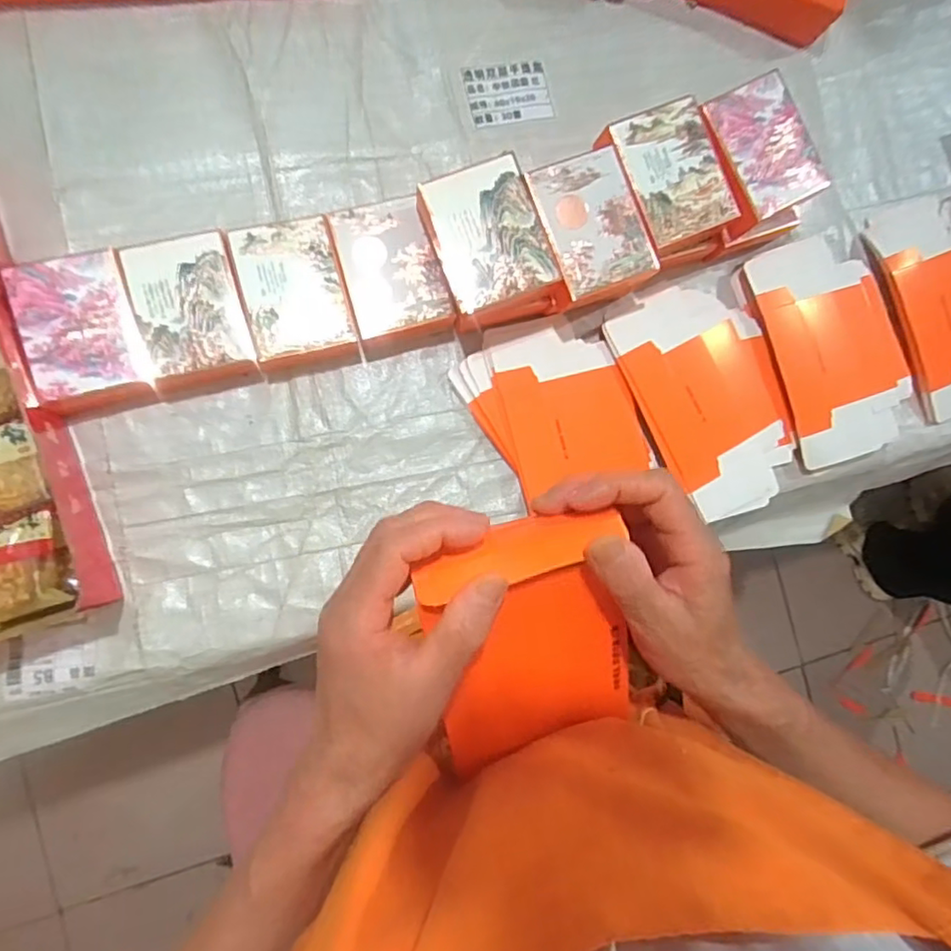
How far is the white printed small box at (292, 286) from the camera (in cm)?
61.3
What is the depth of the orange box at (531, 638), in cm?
29.2
